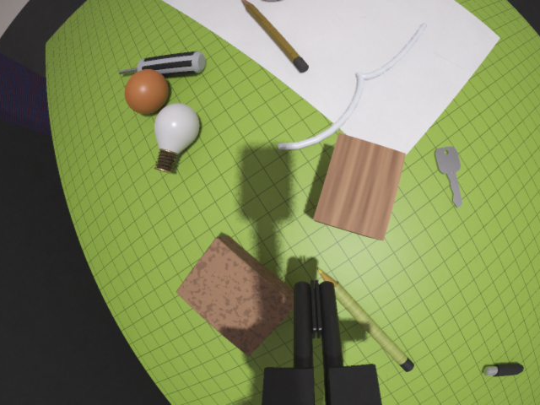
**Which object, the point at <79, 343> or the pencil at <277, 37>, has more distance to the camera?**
The point at <79, 343>.

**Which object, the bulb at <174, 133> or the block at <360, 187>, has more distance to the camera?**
The bulb.

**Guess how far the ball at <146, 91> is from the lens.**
Around 20.2 centimetres.

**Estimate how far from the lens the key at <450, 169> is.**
Around 18.2 centimetres.

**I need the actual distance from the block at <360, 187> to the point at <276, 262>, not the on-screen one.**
Around 9.5 centimetres.

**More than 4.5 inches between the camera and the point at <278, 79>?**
Yep.

